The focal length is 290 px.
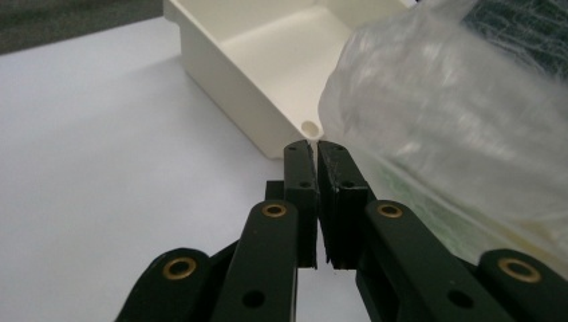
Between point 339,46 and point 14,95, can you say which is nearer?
point 14,95

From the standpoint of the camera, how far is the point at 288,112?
34.4 cm

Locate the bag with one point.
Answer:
[457, 113]

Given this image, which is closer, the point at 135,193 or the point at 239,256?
the point at 239,256

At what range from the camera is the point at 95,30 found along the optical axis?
0.316m

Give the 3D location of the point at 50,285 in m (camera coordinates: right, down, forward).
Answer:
(-0.164, 0.087, 0.202)

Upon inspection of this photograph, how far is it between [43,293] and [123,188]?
88 mm

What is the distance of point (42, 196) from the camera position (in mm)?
225

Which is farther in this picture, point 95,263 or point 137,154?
point 137,154

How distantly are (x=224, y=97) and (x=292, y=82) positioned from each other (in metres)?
0.111

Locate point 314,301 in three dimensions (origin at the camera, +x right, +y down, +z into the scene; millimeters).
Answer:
(26, 122, 254)

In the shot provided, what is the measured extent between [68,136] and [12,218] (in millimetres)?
76

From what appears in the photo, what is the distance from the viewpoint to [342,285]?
0.268 metres

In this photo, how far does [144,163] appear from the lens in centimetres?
26.2

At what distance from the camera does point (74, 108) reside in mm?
264

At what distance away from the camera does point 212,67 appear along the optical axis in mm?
273

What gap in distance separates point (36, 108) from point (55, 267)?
0.142 m

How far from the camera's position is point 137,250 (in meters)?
0.229
